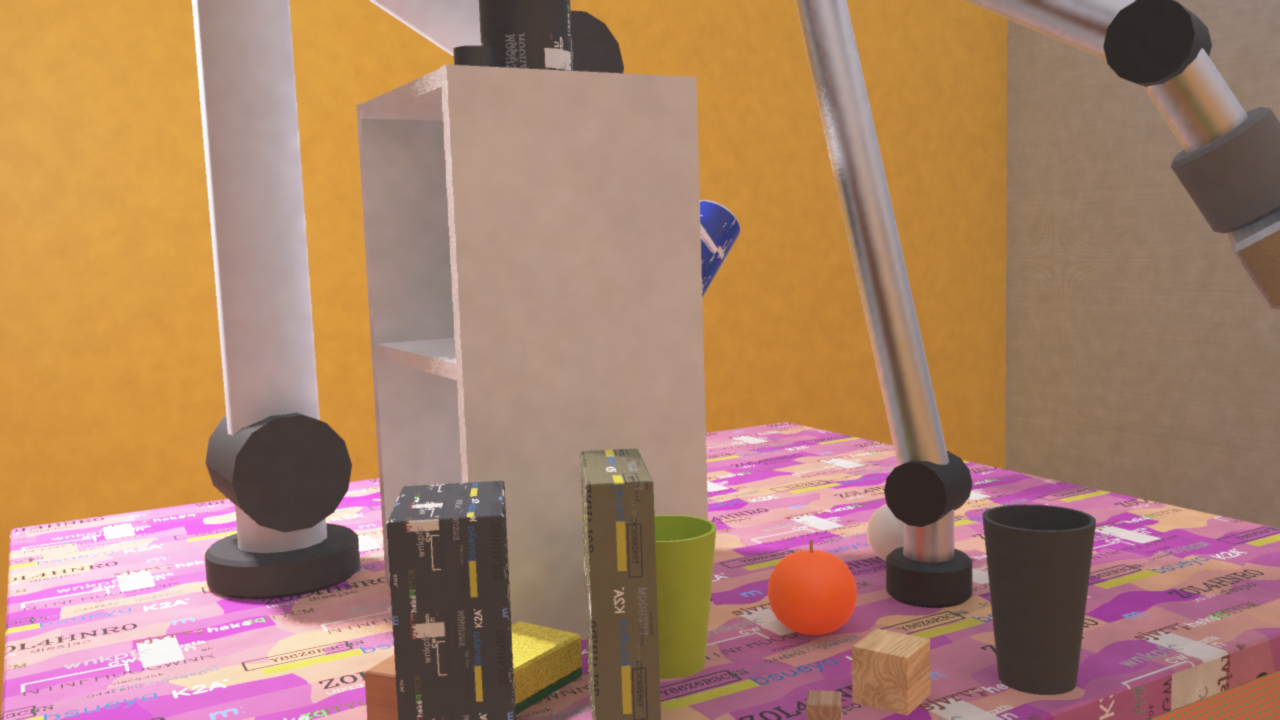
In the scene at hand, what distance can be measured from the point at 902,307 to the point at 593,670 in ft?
1.376

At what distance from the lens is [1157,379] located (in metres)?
4.376

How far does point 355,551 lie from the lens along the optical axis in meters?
1.028

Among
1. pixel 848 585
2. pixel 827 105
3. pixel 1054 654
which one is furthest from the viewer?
pixel 827 105

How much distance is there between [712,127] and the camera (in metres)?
4.034

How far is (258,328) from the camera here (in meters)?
0.968

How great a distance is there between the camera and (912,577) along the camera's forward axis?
89.0 cm

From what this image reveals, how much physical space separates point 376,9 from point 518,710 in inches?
118.70

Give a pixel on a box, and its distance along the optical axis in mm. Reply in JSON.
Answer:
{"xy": [620, 585], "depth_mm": 632}

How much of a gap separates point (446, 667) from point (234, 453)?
17.97 inches

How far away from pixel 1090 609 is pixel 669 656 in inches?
14.14

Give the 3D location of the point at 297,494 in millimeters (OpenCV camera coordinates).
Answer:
(-307, 121, 978)

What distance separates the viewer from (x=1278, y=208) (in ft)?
2.256

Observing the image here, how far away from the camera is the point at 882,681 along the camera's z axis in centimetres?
70.3

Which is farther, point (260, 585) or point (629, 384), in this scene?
point (260, 585)

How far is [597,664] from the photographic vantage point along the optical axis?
636 mm

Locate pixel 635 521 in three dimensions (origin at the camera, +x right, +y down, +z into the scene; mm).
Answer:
(-3, 93, 629)
